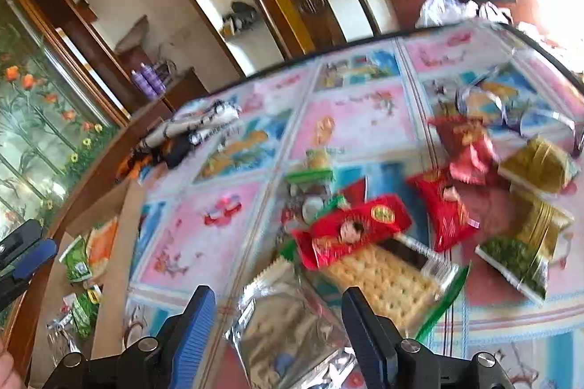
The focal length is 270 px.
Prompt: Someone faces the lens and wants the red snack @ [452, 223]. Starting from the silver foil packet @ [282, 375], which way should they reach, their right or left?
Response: Left

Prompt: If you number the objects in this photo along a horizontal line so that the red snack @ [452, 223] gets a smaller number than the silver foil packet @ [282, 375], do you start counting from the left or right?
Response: Right

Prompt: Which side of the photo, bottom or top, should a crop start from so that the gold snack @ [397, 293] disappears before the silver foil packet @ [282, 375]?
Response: Top

